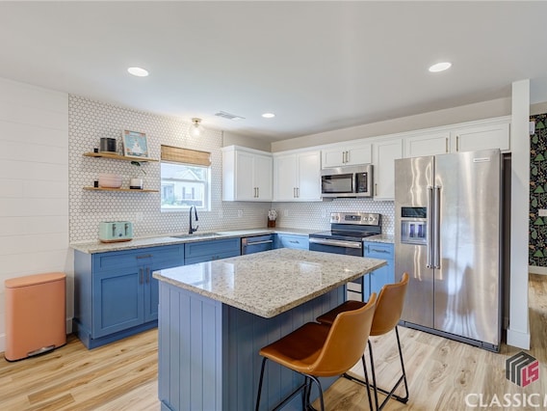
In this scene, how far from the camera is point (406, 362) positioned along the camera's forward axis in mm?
2501

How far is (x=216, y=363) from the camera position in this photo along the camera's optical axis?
1453 millimetres

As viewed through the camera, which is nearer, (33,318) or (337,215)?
(33,318)

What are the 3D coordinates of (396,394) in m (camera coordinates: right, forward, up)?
(0.87, 2.08, -1.33)

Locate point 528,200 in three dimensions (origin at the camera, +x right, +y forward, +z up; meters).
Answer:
(2.34, 2.69, 0.05)

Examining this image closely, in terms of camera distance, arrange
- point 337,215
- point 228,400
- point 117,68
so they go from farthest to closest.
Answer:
point 337,215 > point 117,68 > point 228,400

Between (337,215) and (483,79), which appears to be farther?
(337,215)

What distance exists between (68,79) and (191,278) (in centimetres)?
233

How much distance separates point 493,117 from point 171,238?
3913 millimetres

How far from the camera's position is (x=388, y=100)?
3.26m

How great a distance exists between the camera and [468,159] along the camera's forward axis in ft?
9.06

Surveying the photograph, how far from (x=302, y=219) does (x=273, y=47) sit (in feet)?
10.5

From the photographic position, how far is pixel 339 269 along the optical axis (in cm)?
191

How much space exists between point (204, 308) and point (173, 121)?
3.15m

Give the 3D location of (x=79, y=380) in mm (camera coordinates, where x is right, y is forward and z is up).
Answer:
(-1489, 2281, -1341)

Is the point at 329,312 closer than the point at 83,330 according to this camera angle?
Yes

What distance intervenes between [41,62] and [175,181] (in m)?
1.97

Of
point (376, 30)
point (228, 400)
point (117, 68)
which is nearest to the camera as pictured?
point (228, 400)

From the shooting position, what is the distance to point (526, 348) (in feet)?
8.84

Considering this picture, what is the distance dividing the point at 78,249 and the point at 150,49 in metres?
1.98

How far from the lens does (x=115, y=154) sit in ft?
10.5

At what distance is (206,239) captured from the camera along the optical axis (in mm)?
3649

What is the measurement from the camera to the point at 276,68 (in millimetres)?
2484
